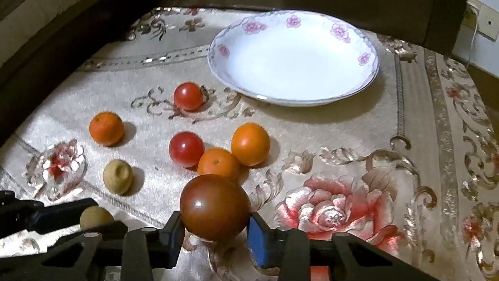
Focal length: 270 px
(1) From the camera's view, does putting your hand on the left side of the large dark red tomato located at x=214, y=204 and pushing move the large dark red tomato located at x=214, y=204 toward the dull tan round fruit located at x=117, y=173?
Solution: no
(2) In a depth map from this camera where larger values mean farther, would the large dark red tomato located at x=214, y=204 have a larger value than the dull tan round fruit located at x=117, y=173?
Solution: no
(3) If you walked around to the far side and faced the camera, would the dull tan round fruit located at x=117, y=173 be on your left or right relative to the large dark red tomato located at x=214, y=204?
Solution: right
(4) If pixel size alone were used to judge real size, would that method underestimate or overestimate the large dark red tomato located at x=214, y=204 relative to the dull tan round fruit located at x=117, y=173?
Solution: overestimate
